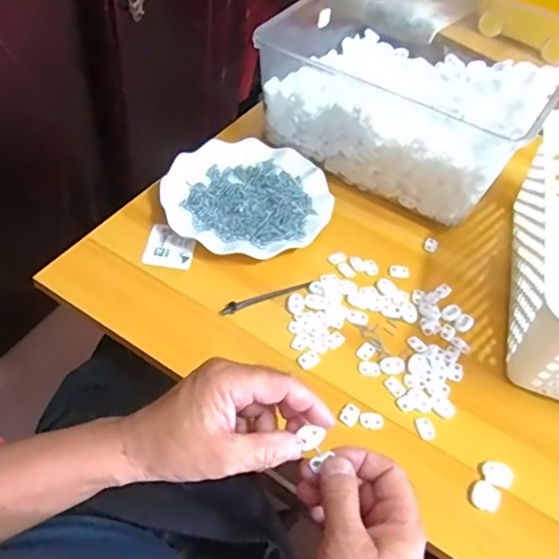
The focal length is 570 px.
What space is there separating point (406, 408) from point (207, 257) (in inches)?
9.66

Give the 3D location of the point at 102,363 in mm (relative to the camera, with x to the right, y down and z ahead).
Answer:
(-181, 86, 567)

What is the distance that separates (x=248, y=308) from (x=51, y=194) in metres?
0.609

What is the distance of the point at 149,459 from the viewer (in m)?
0.360

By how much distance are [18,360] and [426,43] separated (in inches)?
35.97

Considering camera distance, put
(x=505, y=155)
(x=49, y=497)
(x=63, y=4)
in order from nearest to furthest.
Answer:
(x=49, y=497) → (x=505, y=155) → (x=63, y=4)

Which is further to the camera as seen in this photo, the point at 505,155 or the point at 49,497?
the point at 505,155

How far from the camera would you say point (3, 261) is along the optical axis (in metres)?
0.896

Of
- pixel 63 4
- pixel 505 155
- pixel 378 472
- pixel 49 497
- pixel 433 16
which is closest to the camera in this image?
pixel 49 497

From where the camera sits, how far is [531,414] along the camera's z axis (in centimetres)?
52.5

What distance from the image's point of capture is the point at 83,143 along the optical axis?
0.999 meters

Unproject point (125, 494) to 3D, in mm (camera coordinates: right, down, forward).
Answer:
(-126, 177, 455)

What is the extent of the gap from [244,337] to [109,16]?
23.43 inches

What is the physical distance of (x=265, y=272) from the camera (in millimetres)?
592

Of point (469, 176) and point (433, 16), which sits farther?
point (433, 16)

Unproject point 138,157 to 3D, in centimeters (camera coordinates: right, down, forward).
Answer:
(-27.1, -23.4, 108.8)

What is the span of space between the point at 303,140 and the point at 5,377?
0.727 metres

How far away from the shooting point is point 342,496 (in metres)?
0.367

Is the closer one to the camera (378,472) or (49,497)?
(49,497)

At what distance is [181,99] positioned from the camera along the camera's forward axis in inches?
43.58

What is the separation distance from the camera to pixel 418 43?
1004 mm

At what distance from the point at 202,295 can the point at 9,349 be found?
0.627 meters

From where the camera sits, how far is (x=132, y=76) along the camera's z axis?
0.962 metres
